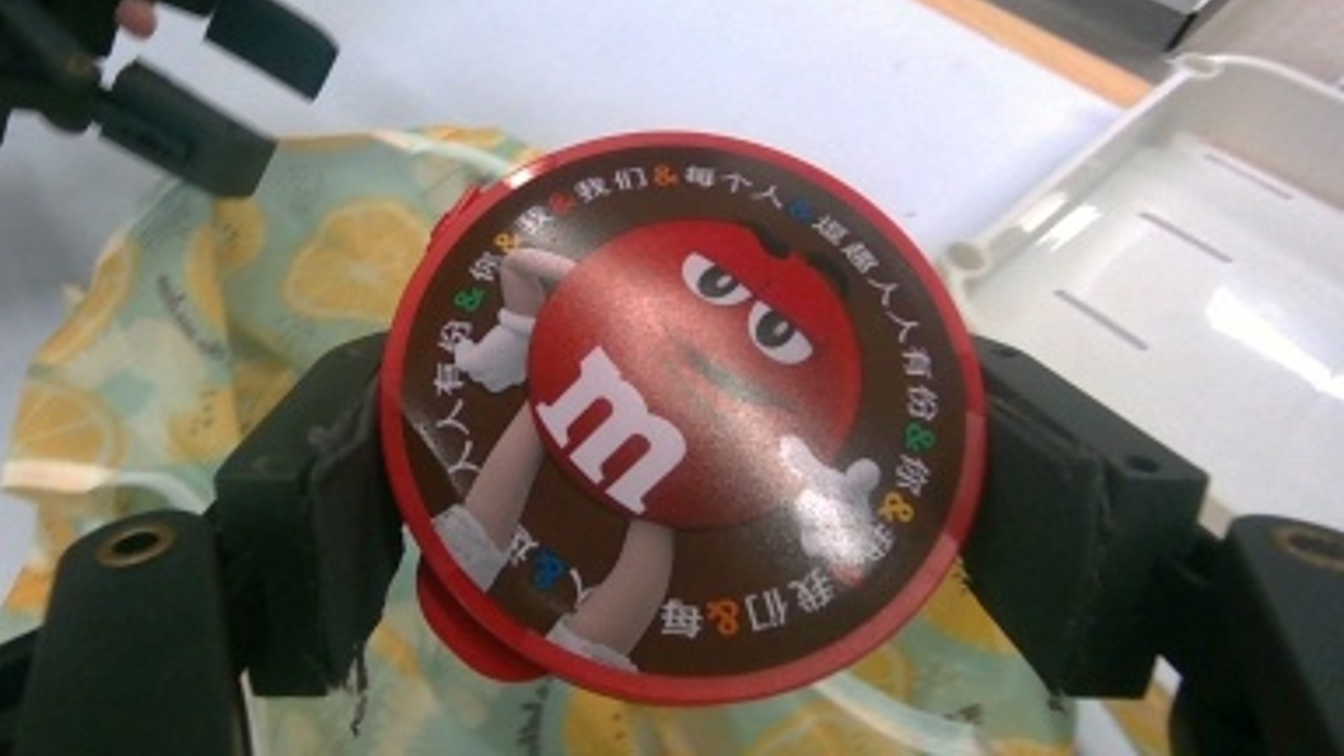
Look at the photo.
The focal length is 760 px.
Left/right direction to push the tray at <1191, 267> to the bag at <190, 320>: left.
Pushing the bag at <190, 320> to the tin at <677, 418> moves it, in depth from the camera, closer
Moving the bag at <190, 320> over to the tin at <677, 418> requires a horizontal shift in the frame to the right.
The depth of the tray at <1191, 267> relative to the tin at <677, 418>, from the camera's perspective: farther.
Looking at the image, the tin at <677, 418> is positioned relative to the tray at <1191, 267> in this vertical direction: down.
